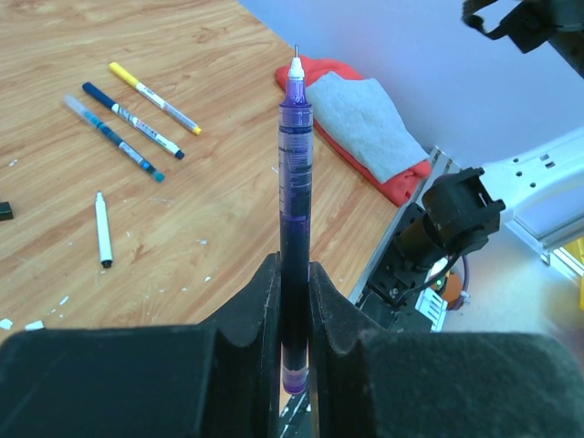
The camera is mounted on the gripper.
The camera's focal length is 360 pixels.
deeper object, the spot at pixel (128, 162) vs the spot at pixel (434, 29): the spot at pixel (434, 29)
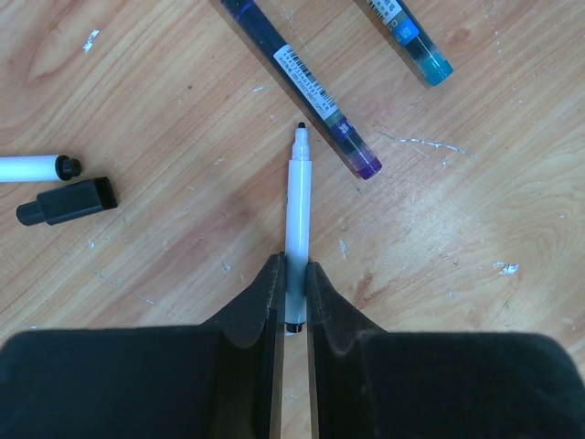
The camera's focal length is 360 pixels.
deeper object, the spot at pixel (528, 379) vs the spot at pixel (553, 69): the spot at pixel (553, 69)
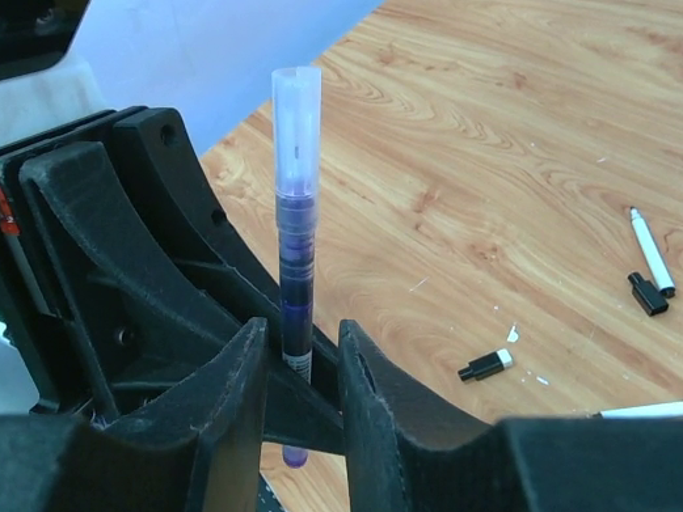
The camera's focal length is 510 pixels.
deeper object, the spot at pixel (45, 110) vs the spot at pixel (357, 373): the spot at pixel (45, 110)
